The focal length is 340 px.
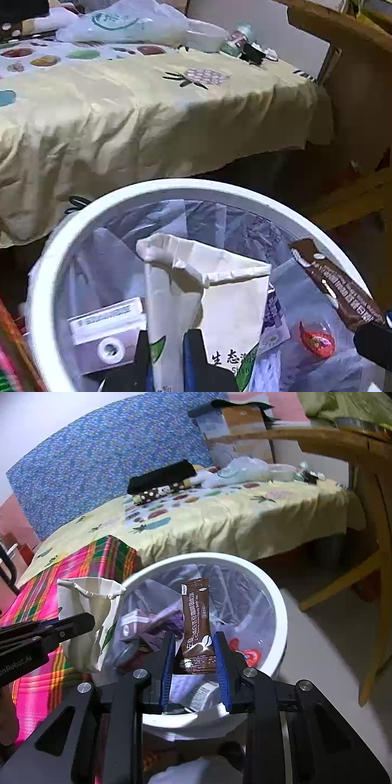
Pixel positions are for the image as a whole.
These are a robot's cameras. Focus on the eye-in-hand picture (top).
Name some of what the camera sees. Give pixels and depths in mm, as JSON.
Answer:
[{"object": "white bin", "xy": [64, 253], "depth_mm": 199}, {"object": "cream paper bag", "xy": [216, 292], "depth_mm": 131}]

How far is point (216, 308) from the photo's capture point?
12.9 centimetres

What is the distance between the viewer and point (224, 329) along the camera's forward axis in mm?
127

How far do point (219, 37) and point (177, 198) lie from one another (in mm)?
947

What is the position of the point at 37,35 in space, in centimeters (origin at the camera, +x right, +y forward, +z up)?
(-46.0, 87.3, 51.4)

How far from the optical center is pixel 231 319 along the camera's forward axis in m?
0.129

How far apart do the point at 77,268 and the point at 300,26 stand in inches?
23.06

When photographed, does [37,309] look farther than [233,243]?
No

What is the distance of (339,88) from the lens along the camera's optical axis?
993 millimetres

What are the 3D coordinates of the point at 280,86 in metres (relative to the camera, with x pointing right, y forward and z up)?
(0.228, 0.862, 0.299)

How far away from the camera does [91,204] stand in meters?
0.237

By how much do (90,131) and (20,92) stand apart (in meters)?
0.172

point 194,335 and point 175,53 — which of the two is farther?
point 175,53

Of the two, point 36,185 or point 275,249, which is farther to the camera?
point 36,185

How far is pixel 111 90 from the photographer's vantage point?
617 mm

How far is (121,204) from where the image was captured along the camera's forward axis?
0.827 ft

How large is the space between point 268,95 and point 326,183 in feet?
1.454

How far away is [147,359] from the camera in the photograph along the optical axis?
0.300 ft
